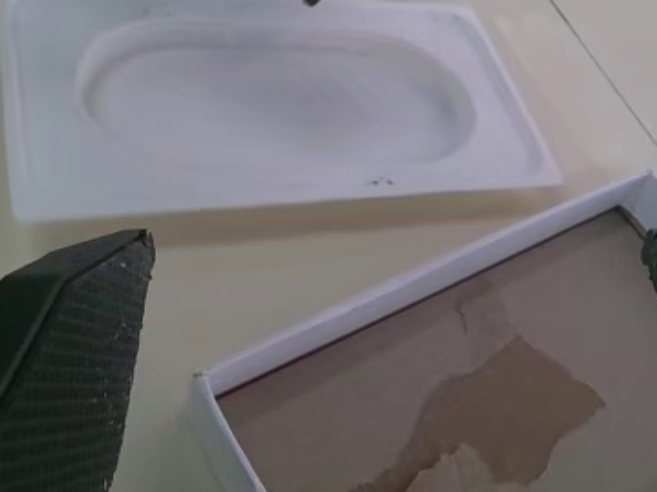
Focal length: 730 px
(1) Estimate depth: the flat white insert seen at <258, 114>. (Unit: cm)
Solution: 23.6
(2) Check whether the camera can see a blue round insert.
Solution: no
(3) Depth estimate for the point at <253, 408>, please. (Unit: cm)
Solution: 17.6
